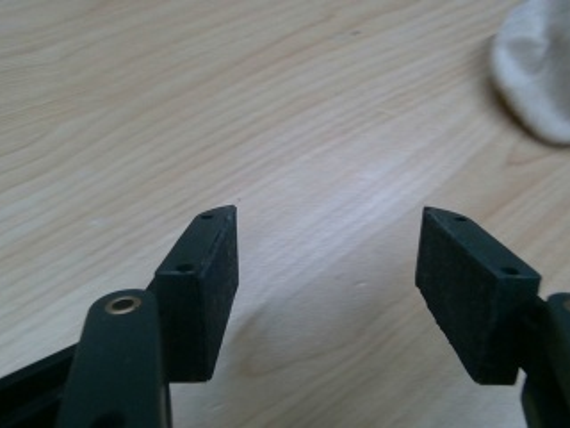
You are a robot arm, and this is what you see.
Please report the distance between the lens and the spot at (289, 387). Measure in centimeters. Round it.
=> Somewhere near 11 cm.
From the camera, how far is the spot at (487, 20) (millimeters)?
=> The spot at (487, 20) sits about 219 mm away.
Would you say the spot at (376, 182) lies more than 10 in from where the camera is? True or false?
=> False
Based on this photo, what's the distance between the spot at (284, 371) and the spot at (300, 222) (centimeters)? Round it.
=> approx 5 cm
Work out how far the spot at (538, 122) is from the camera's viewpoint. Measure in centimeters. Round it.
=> 17 cm, roughly.
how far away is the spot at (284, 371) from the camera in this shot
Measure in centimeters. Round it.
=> It's 11 cm away.
